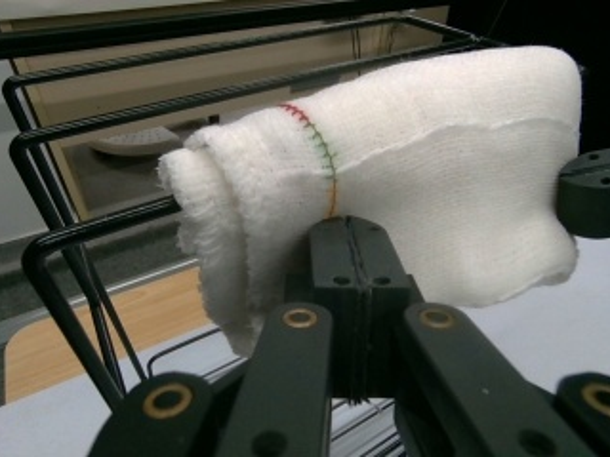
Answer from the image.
Question: Pixel (319, 101) to the white cloth @ (429, 179), how far?
Answer: roughly 0.039 m

Question: distance from camera to the white cloth @ (429, 179)?
Answer: roughly 0.120 m

Question: i need the depth for pixel (408, 389)
Answer: roughly 0.074 m

Question: At what distance from the camera does pixel (88, 187) appear?
Answer: roughly 1.590 m

Question: What is the depth value of pixel (269, 143)?
Answer: roughly 0.105 m

Question: dist pixel (124, 88) to pixel (269, 143)?
Answer: roughly 1.278 m

Question: From the camera, how far is pixel (174, 339)?
Answer: roughly 0.373 m

Question: Determine whether pixel (124, 88) or pixel (319, 101) is closer to the camera.
Answer: pixel (319, 101)

